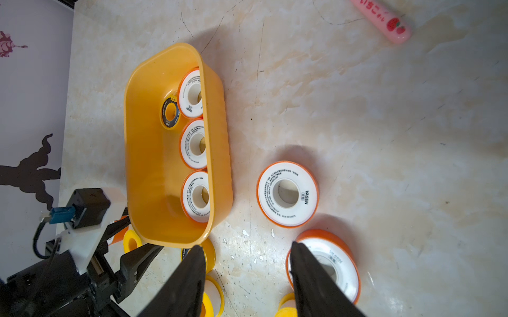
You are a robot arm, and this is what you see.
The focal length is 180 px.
Along where the gripper points, the separation between its tips and the roll near (x=286, y=188) is 12.3 centimeters.
